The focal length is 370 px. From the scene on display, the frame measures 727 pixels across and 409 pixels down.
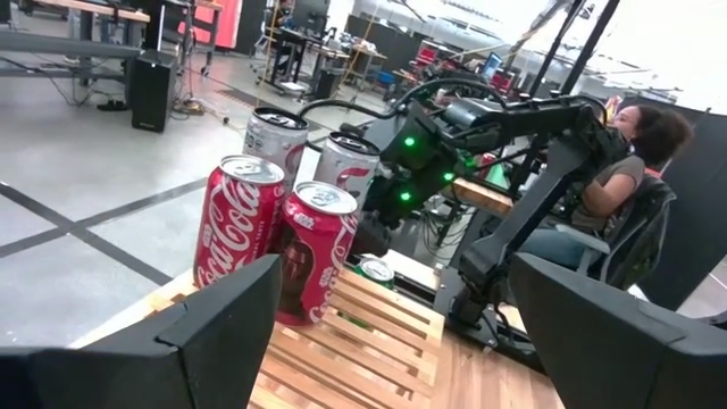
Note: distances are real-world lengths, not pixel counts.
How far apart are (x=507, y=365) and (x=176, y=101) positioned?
4022 millimetres

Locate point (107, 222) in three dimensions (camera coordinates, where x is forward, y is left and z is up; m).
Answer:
(1.900, 1.347, -0.076)

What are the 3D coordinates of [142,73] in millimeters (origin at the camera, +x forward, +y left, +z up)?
(2970, 1819, 1093)

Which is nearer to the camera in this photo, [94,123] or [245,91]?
[94,123]

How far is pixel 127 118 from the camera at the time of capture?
316.2 centimetres

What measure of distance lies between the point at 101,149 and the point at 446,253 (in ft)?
8.374

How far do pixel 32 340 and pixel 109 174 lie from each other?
4.456ft

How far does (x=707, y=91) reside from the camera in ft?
12.731

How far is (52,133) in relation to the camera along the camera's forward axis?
2.521 metres

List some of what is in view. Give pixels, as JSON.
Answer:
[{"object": "person", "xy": [636, 148]}]

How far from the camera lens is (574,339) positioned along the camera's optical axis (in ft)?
0.260

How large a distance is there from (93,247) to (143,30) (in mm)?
2721

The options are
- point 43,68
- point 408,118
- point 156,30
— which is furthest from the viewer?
point 156,30

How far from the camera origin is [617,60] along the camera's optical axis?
171.83 inches

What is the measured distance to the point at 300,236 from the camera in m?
0.286

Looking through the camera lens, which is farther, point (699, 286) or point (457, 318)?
point (699, 286)

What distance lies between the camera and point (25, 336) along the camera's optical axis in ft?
4.073

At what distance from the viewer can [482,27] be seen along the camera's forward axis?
4.696 m
